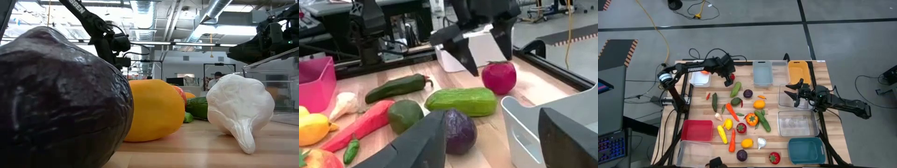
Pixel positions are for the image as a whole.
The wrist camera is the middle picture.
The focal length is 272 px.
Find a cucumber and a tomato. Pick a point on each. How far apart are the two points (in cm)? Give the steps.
Cucumber: pixel (459, 100), depth ≈ 44.3 cm
Tomato: pixel (499, 77), depth ≈ 50.2 cm
Gap across the image ≈ 8.0 cm
Depth gap = 50.2 - 44.3 = 5.9 cm
Straight-line distance = sqrt(gap across the image^2 + depth gap^2) = sqrt(8.0^2 + 5.9^2) = 9.9 cm
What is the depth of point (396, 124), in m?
0.42
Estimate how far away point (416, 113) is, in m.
0.42
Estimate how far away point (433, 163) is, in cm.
8.3
